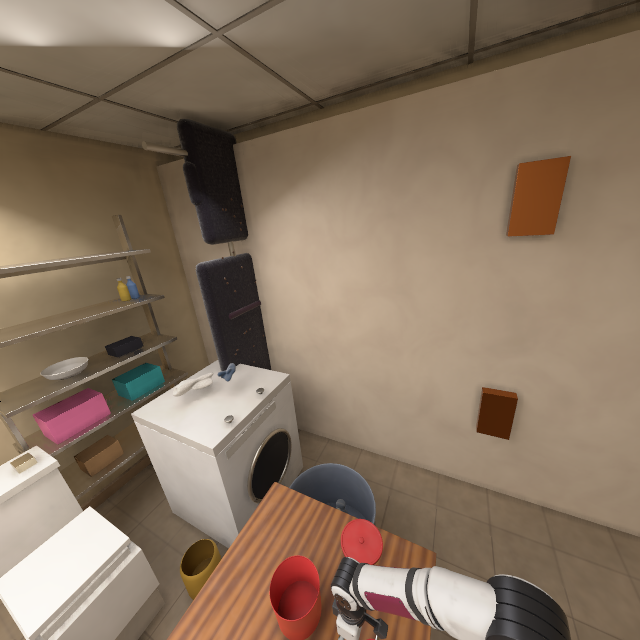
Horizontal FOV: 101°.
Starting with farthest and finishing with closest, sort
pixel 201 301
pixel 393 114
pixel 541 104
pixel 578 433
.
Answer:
pixel 201 301
pixel 578 433
pixel 393 114
pixel 541 104

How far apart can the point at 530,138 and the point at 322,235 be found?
3.765 ft

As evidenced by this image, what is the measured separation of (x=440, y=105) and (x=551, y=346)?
1.39m

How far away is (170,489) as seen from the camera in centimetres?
180.9

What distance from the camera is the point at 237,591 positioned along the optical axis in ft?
2.86

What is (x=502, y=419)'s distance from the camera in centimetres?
164.1

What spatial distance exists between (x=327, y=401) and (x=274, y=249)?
1.37 metres

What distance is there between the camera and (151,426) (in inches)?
61.75

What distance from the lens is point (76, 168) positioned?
5.894 feet

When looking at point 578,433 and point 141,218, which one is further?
point 141,218

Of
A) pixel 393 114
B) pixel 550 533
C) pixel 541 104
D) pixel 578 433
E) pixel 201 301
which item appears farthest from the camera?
pixel 201 301

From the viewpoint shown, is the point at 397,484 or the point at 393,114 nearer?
the point at 393,114

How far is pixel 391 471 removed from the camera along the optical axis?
2.13 m

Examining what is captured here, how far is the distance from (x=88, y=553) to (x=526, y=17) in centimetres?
287.7

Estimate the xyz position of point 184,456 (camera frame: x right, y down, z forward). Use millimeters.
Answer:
(-779, 785, 1509)

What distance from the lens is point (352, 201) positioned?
5.372 ft

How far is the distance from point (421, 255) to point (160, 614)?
8.201 feet

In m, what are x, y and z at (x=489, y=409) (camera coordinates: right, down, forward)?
(1.069, 0.564, 1.655)

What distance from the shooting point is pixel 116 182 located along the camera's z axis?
2010 millimetres

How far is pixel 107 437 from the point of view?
184.5cm

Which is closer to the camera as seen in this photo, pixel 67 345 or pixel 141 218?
pixel 67 345

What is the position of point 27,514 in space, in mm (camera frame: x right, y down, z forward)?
(-1447, 962, 1298)

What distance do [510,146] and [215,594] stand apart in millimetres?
2154
